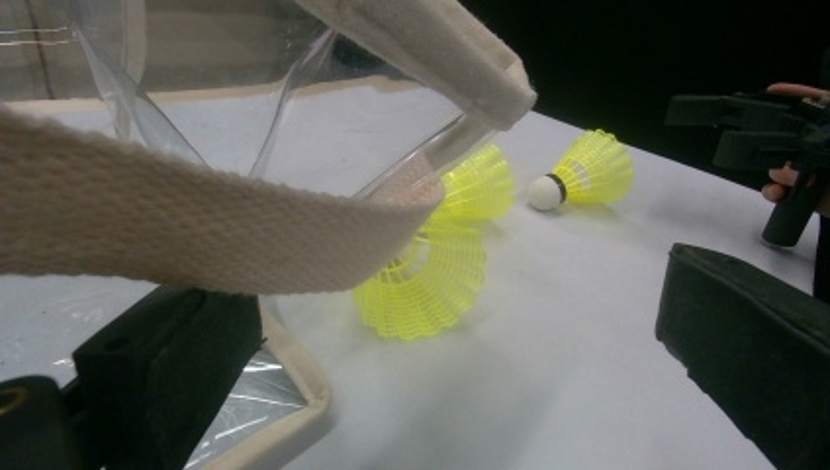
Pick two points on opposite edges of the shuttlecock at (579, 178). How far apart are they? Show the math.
True size: about 5.0 cm
Opposite edges: (575, 143), (583, 203)
Apparent size = sqrt((583 - 575)^2 + (203 - 143)^2) = 61 px
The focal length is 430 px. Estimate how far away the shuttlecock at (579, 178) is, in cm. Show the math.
Distance = focal length * true size / apparent size = 430 * 5.0 / 61 = 35.2 cm
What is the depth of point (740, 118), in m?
0.333
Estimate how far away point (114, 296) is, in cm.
18.5
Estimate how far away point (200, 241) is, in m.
0.062
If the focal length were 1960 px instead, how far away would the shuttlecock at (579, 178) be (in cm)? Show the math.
Distance = focal length * true size / apparent size = 1960 * 5.0 / 61 = 160.7 cm
